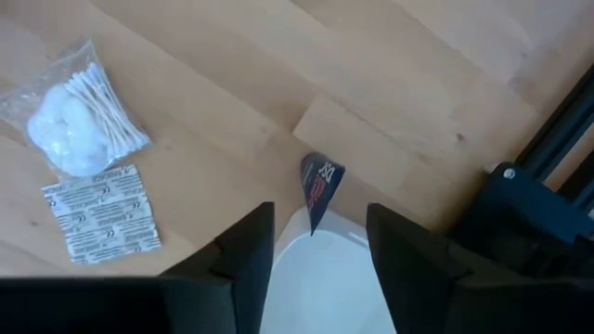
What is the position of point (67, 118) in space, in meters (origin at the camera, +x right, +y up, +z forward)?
(-0.186, 0.039, 0.243)

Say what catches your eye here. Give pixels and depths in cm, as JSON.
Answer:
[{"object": "white tray", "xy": [325, 279], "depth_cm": 30.1}, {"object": "dark tube", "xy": [320, 188], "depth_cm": 19.8}]

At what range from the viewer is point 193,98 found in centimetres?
26.6

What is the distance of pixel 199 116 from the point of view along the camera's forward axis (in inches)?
10.57

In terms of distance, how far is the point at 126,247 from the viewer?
11.41 inches

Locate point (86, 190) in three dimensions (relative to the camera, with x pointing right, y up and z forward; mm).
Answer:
(-195, -23, 278)

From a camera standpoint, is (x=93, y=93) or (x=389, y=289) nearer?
(x=389, y=289)

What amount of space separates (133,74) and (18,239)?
0.20 meters

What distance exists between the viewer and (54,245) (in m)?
0.29

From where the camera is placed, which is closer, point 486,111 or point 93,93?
point 93,93

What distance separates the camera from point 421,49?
0.26 m

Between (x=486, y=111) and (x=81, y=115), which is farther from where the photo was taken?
(x=486, y=111)

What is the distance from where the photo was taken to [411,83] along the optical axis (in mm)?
266

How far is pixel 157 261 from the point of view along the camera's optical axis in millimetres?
295

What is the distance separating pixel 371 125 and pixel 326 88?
53 mm

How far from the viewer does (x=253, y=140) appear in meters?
0.27

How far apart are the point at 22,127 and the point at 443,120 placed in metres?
0.38

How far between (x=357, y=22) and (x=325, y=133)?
0.320 ft
